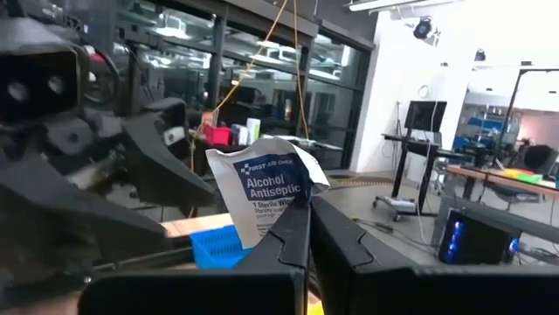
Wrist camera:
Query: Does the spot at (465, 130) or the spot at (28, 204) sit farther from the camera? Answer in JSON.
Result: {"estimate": "spot at (465, 130)"}
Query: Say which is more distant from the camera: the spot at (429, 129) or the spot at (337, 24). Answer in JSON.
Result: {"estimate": "spot at (337, 24)"}
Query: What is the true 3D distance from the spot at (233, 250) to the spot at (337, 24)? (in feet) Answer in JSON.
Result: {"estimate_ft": 15}
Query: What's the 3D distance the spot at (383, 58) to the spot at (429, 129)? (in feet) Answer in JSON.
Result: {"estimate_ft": 7}
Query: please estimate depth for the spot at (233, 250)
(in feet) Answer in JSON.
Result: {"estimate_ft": 2}
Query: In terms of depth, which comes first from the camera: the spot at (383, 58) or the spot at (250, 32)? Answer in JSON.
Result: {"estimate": "spot at (250, 32)"}
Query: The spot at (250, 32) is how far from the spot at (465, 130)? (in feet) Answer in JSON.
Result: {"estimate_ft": 12}
